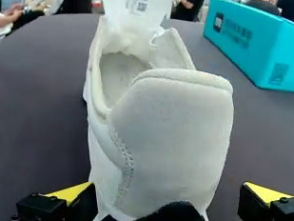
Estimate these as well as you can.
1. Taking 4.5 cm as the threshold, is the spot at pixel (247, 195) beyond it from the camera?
yes
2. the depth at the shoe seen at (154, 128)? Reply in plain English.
The distance from the camera to the shoe seen at (154, 128) is 7.4 cm.
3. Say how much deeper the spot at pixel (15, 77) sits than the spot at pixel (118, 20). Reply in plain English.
The range offset of the spot at pixel (15, 77) beyond the spot at pixel (118, 20) is 10.3 cm.
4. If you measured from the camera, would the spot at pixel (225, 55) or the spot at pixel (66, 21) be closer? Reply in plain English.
Comparing the spot at pixel (225, 55) and the spot at pixel (66, 21), the smaller distance from the camera belongs to the spot at pixel (225, 55).
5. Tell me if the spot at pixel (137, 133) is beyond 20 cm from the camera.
no
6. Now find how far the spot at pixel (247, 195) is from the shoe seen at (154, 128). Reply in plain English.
The Euclidean distance from the shoe seen at (154, 128) to the spot at pixel (247, 195) measures 6.8 cm.
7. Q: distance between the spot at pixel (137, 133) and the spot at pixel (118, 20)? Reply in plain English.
The estimated distance from the spot at pixel (118, 20) to the spot at pixel (137, 133) is 15.4 cm.
